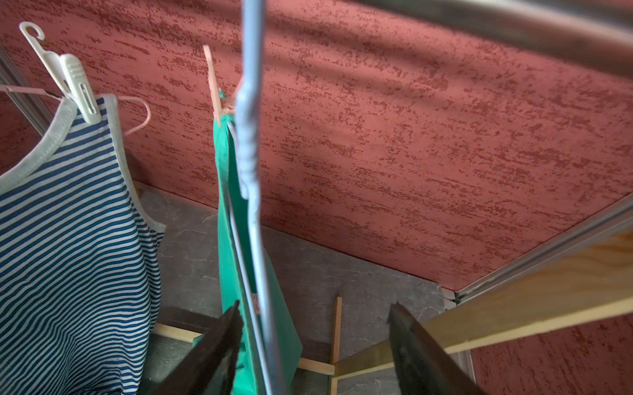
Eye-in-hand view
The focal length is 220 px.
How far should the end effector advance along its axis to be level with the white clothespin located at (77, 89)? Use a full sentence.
Depth-wise, along the approach, the white clothespin located at (77, 89) lies in front of the fingers by 5.9 inches.

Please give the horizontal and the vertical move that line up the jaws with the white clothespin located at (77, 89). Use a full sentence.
Aligning the claw with the white clothespin located at (77, 89) in the gripper's frame takes 8.3 inches left and 3.1 inches up.

